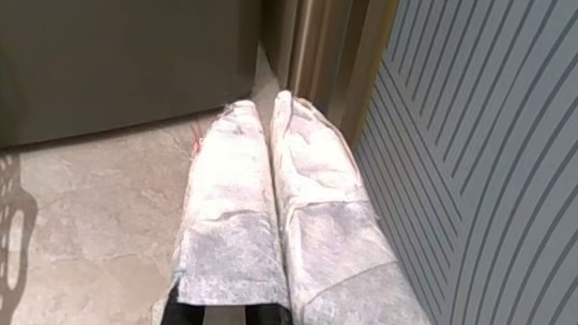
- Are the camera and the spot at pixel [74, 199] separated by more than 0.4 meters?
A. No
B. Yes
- B
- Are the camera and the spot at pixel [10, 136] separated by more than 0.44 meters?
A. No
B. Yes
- B
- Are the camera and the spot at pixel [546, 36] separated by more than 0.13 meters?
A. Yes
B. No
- A
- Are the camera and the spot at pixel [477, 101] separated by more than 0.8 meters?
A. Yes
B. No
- B
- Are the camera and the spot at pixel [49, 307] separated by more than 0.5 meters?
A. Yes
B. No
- A
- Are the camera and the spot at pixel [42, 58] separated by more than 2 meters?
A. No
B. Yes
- A
